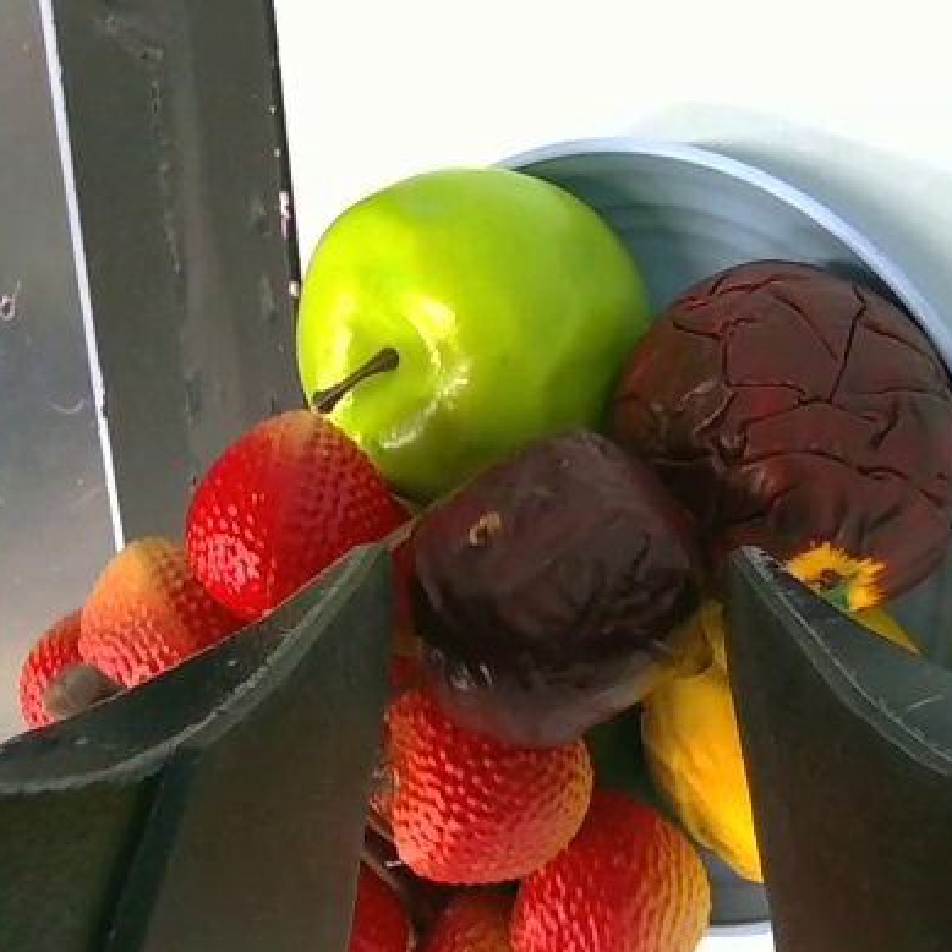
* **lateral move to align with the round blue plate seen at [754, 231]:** 4.3 centimetres to the right
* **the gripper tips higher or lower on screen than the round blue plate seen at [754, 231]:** lower
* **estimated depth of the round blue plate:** 21.1 centimetres
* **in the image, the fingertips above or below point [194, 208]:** below
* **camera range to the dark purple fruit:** 14.6 centimetres
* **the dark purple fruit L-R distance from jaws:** 0.1 centimetres to the left
